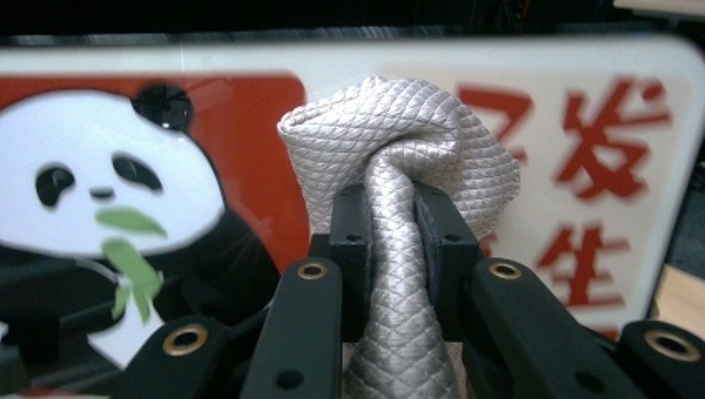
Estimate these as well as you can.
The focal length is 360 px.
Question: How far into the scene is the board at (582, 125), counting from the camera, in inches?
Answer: 5.2 inches

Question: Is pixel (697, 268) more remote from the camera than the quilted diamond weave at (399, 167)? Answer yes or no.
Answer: yes

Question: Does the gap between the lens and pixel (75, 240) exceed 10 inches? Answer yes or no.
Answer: no

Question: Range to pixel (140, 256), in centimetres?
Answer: 14.0 centimetres

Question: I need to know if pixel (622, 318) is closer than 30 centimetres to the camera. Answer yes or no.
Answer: yes

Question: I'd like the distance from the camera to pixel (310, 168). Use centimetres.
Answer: 9.4 centimetres

